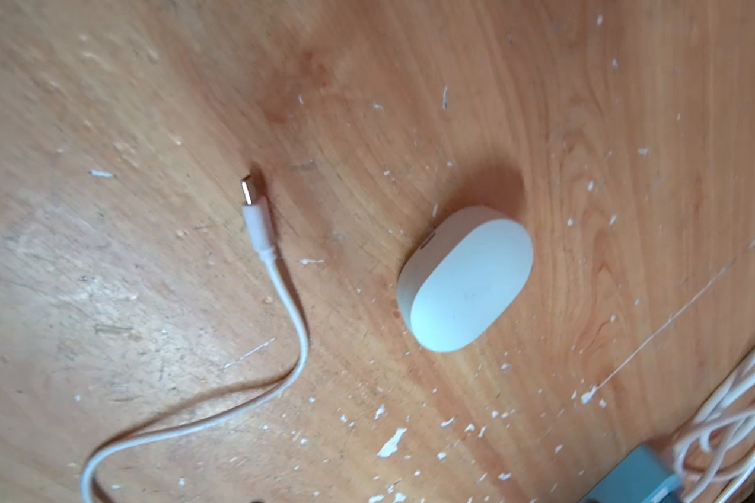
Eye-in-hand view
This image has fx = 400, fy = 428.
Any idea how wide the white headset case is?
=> 0.057 m.
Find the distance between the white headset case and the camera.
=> 0.153 m.
